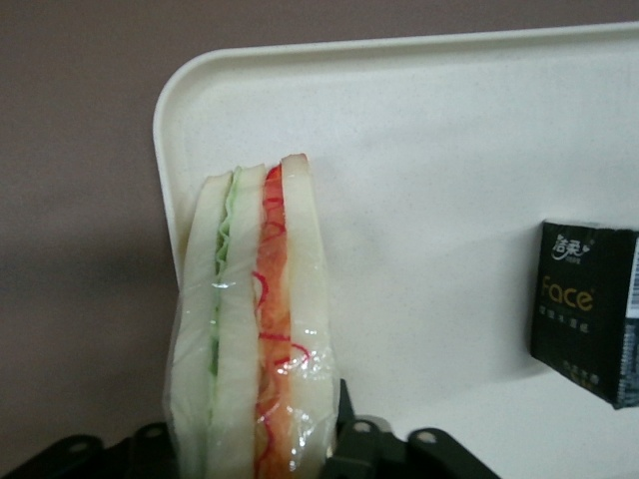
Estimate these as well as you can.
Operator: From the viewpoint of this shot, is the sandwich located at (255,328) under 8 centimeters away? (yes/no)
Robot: no
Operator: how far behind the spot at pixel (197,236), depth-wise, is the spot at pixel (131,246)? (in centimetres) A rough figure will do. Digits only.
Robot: 4
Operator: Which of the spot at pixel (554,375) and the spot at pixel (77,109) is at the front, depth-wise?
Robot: spot at pixel (77,109)
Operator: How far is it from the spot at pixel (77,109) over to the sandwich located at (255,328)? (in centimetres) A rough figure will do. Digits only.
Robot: 13
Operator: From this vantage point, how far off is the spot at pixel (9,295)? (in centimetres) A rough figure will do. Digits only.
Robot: 17
